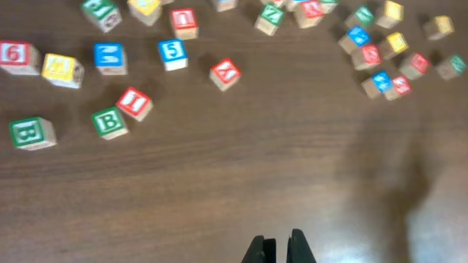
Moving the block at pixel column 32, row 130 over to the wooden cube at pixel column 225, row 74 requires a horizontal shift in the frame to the right.
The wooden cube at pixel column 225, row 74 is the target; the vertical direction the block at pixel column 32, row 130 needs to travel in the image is up.
